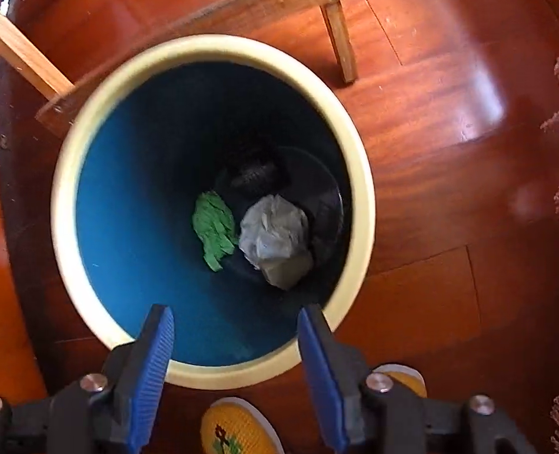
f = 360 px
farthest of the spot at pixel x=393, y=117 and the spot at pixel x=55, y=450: The spot at pixel x=393, y=117
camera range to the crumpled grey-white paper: 40.5cm
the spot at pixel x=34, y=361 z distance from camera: 39.5cm
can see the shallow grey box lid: No
